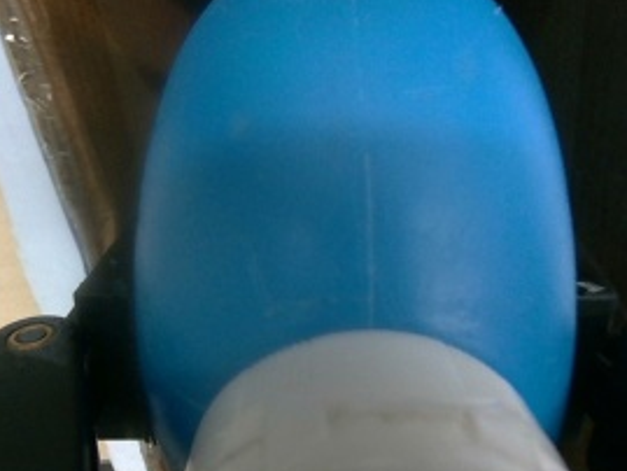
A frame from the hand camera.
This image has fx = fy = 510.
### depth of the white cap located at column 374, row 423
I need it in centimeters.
4.9cm

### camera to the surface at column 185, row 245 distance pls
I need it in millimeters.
66mm

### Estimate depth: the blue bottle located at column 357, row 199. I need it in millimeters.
63mm

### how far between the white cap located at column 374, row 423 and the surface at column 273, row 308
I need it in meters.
0.019m

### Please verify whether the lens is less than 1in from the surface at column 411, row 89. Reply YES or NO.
NO

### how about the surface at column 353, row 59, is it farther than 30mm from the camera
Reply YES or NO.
YES

